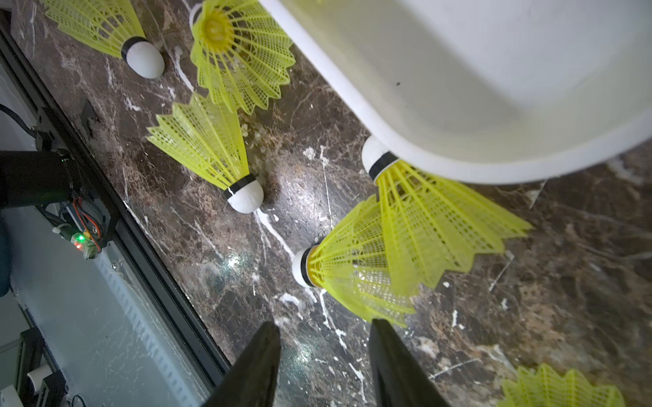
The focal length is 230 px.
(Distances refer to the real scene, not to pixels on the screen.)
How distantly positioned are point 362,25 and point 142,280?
0.356 meters

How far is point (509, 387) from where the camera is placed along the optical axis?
5.27 inches

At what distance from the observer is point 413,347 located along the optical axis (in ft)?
0.509

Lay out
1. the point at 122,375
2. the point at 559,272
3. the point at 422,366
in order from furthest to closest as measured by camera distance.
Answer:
the point at 122,375 > the point at 422,366 > the point at 559,272

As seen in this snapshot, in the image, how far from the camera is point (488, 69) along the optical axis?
0.374 ft

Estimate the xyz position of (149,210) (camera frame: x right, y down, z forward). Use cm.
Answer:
(-20.2, 0.9, 26.2)

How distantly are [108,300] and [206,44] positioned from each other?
37.6 cm

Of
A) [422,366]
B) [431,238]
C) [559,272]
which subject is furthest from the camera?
[422,366]

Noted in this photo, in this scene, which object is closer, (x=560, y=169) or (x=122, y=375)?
(x=560, y=169)

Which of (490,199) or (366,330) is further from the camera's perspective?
(366,330)

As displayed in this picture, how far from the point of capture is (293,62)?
15.9 centimetres

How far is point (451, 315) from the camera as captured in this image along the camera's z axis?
5.58 inches

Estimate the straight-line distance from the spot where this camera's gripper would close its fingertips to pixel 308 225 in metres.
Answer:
0.088

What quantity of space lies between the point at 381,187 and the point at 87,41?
273 millimetres

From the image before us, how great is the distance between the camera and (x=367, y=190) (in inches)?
5.97

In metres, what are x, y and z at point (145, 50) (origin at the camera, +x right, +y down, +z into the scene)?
(-0.153, -0.121, 0.194)

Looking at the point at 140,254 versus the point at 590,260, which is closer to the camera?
the point at 590,260

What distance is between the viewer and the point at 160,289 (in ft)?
0.907

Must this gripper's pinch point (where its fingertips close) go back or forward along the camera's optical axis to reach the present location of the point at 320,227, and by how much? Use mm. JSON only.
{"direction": "forward", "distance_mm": 76}

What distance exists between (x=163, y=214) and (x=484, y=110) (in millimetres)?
299

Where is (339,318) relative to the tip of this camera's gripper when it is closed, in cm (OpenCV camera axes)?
(1.0, 3.3, 8.2)

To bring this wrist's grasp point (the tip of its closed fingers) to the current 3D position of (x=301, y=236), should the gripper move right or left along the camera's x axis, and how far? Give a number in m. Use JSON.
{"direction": "left", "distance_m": 0.019}

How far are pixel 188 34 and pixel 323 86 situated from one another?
0.138 metres

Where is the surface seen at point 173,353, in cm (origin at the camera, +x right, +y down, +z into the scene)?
(-18.8, 17.5, 28.1)

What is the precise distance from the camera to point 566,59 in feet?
0.335

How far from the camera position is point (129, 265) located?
0.979ft

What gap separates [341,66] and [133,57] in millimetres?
211
